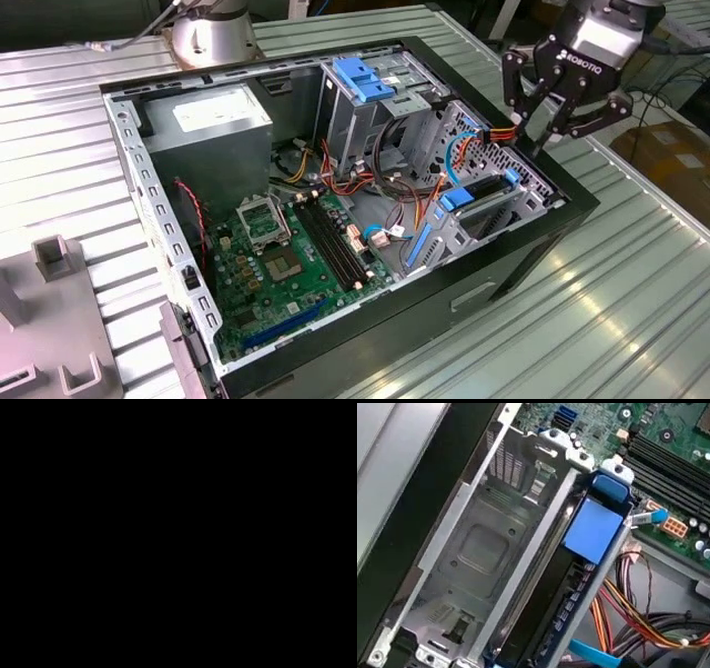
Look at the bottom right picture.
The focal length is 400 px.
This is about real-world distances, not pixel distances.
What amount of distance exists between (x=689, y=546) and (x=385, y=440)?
0.907 ft

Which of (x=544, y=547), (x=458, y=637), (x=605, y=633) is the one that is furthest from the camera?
(x=605, y=633)

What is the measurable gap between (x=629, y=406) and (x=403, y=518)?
24.3 cm

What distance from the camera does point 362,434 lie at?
350 millimetres

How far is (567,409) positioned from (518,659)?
21.9 cm

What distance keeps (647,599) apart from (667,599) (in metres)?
0.018

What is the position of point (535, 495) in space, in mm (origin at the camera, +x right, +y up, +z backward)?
(1, 31, -324)

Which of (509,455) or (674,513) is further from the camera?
(674,513)

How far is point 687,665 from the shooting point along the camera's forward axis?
0.350 meters

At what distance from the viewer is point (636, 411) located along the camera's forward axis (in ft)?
1.146

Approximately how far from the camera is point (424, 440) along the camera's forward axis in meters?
0.355

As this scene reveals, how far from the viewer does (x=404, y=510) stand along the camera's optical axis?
17.5 centimetres

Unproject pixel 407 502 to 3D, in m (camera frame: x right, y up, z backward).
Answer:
(-0.056, 0.014, -0.175)

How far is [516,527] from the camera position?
0.349 meters

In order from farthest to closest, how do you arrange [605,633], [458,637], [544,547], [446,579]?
1. [446,579]
2. [605,633]
3. [458,637]
4. [544,547]

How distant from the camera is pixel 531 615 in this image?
0.198m

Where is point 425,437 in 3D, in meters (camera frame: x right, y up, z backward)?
(-0.096, 0.086, -0.355)

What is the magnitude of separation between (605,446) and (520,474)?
0.322 ft

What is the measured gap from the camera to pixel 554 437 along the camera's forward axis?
0.198m

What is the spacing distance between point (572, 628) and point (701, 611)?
0.198 m

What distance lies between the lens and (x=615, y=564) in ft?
1.119

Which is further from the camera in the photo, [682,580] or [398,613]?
[682,580]

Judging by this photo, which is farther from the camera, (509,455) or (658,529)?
(658,529)
